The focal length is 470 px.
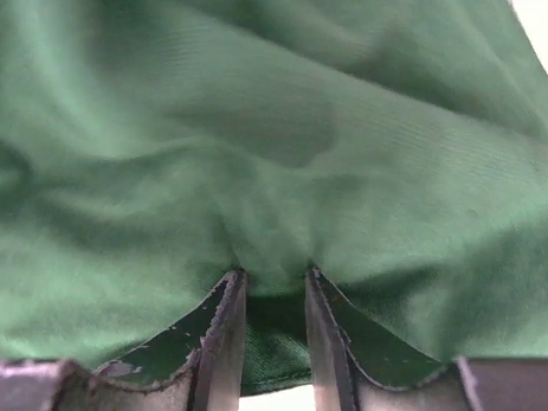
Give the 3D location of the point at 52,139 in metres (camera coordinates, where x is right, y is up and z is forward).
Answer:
(-0.059, 0.018, 0.124)

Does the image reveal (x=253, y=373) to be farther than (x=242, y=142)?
Yes

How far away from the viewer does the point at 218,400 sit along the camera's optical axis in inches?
3.43

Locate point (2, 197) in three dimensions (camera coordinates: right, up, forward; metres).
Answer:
(-0.076, 0.002, 0.129)

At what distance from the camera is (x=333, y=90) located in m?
0.120

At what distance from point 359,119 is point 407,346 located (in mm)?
61

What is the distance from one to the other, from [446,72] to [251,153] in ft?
0.181

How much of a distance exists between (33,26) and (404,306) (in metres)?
0.126

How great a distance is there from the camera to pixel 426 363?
0.075m

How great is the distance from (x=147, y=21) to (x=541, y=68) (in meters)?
0.103

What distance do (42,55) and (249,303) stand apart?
0.290ft

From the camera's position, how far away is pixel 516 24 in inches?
4.66

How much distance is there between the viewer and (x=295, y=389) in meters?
0.159

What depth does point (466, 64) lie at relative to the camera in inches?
4.73

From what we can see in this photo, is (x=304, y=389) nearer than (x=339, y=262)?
No

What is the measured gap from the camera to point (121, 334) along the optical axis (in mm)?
140

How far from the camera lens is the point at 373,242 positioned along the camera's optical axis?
0.427 ft

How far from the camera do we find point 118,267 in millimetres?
131

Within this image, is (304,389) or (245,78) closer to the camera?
(245,78)

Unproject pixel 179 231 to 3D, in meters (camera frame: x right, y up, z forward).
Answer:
(-0.027, -0.007, 0.131)
